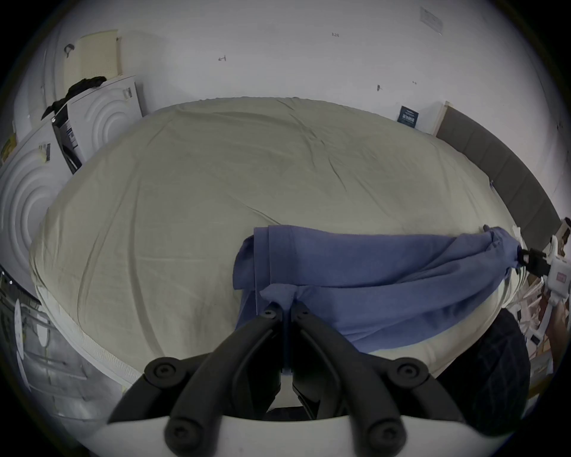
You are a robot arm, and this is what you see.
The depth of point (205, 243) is 16.5cm.
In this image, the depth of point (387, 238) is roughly 16.7cm.
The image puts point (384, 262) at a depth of 15.4cm.
